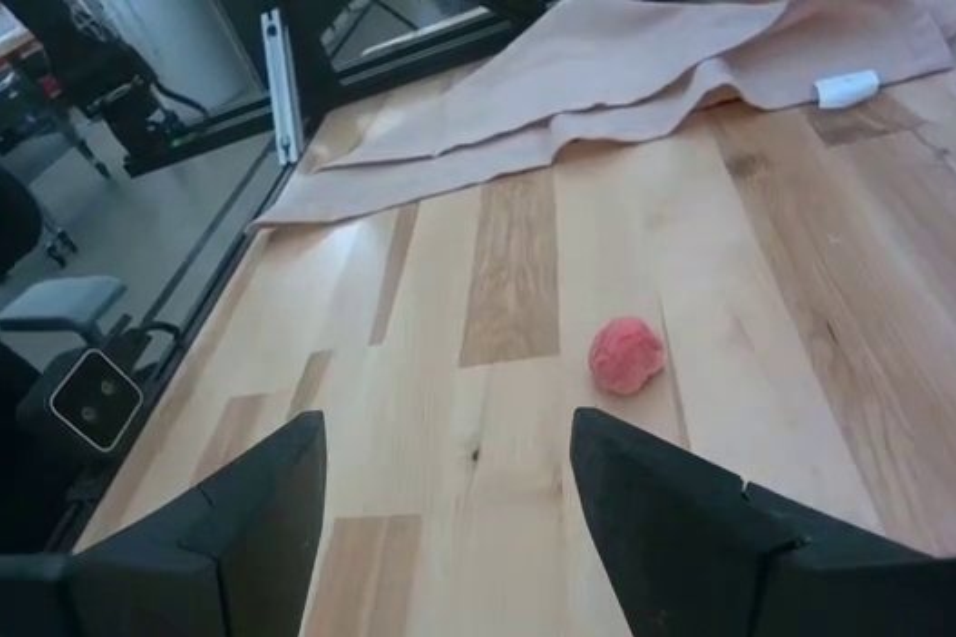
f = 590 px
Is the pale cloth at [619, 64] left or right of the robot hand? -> right
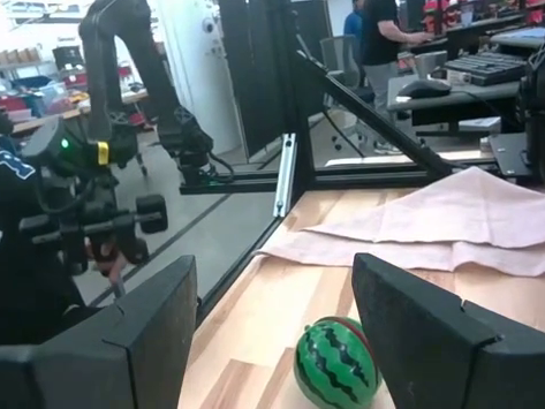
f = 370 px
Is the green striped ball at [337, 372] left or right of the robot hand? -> right
